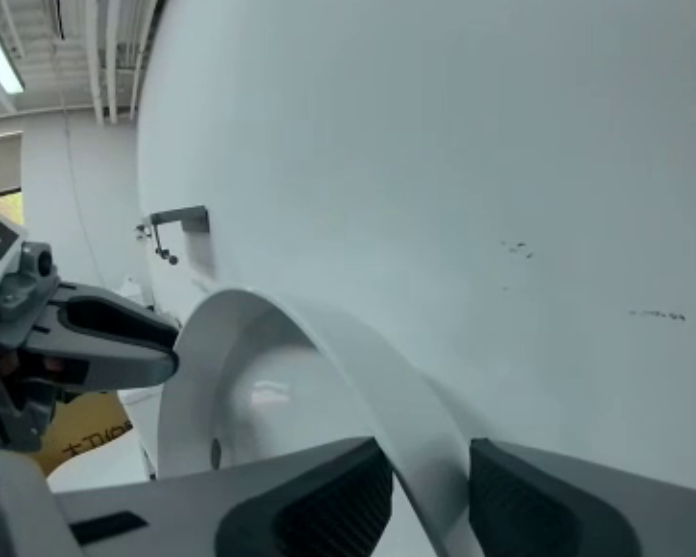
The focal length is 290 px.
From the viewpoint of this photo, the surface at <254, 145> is 33.4 centimetres away.
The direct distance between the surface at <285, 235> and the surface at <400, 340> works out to 16.9 centimetres.
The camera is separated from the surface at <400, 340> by 19.4 centimetres.
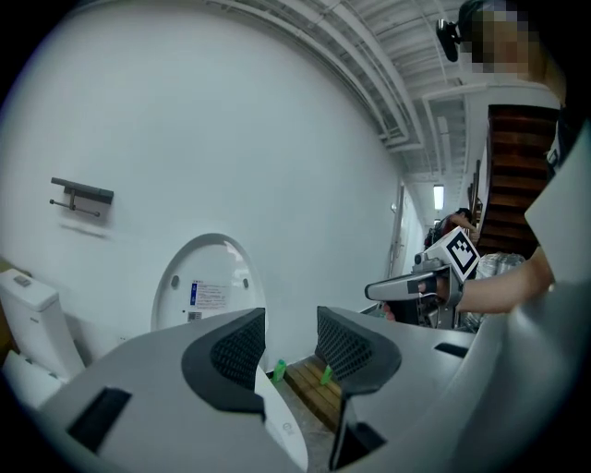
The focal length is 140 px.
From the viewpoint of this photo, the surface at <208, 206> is 51.1 centimetres away.
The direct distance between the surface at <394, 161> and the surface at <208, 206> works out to 248.4 centimetres.
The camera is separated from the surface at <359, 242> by 120.7 centimetres.
